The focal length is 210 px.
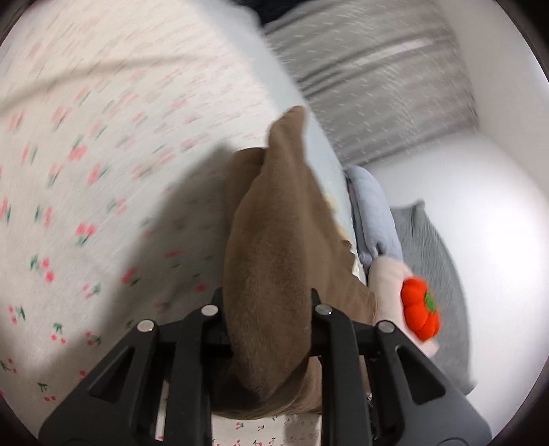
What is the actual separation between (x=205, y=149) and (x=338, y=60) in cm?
212.7

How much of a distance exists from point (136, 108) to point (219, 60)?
10.92 inches

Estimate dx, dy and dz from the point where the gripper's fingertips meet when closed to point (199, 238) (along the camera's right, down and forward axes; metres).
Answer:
(-0.059, -0.017, 0.048)

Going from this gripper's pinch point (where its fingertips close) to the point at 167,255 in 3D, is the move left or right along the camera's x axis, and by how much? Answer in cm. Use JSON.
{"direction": "left", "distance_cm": 7.4}

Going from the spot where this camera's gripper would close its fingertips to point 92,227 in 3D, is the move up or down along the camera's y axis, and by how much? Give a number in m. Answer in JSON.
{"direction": "up", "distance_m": 0.029}

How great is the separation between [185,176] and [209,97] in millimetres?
149

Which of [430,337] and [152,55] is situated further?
[430,337]

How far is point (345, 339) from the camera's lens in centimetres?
5.9

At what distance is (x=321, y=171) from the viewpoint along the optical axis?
72.1cm

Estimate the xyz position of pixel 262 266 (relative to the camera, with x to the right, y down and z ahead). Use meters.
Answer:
(-0.002, 0.019, 0.083)

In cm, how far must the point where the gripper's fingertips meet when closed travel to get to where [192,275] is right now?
6.7

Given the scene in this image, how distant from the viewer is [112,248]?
0.108 m

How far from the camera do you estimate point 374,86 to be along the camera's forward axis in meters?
1.679

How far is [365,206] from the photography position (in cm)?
109.7

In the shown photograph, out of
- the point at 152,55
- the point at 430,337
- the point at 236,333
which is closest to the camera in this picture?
the point at 236,333

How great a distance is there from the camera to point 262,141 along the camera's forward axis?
36.8 centimetres

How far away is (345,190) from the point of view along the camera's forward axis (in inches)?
47.72

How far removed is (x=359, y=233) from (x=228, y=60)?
3.170ft

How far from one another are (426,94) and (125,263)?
278.0 centimetres

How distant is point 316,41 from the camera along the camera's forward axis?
4.725 feet

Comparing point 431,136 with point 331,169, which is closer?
point 331,169

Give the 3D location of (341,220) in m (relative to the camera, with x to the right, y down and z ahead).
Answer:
(0.296, 0.005, 0.798)

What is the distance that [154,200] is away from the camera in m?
0.149

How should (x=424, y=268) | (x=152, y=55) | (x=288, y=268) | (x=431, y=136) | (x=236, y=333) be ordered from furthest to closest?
(x=431, y=136)
(x=424, y=268)
(x=152, y=55)
(x=288, y=268)
(x=236, y=333)

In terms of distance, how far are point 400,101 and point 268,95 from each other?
213.3 cm

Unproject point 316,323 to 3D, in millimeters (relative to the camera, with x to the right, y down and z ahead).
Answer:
(19, 40, 73)

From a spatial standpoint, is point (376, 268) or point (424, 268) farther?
point (424, 268)
